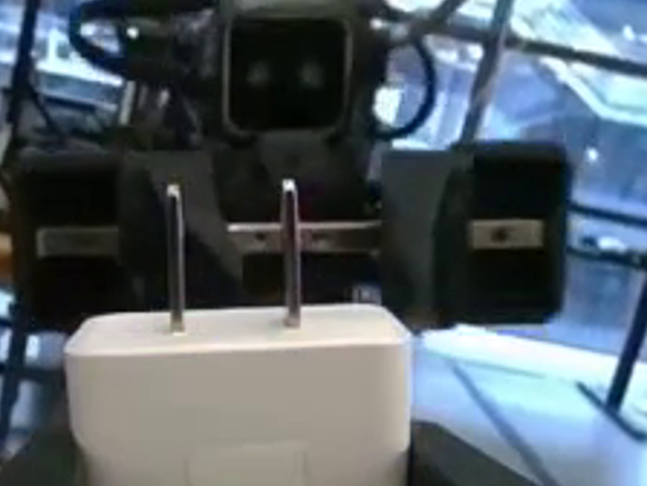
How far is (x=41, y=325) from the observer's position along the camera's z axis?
1.006ft

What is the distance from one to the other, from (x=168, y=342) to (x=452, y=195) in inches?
8.50

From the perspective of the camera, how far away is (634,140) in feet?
15.018

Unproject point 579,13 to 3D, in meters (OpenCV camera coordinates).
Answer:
(1.101, -1.005, 4.469)

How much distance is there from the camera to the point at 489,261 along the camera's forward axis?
0.319 m

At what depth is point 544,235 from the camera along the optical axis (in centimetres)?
33.0

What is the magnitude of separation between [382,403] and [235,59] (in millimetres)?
219

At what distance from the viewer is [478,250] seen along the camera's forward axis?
0.314 meters

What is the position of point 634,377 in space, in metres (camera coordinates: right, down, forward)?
(1.400, 0.627, 4.550)

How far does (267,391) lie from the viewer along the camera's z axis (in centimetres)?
9.7

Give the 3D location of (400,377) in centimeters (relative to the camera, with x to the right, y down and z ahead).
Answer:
(0.8, 1.4, 9.9)

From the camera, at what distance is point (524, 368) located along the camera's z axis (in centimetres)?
460.7

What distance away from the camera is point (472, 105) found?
4502mm

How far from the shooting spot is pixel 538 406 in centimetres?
412.6
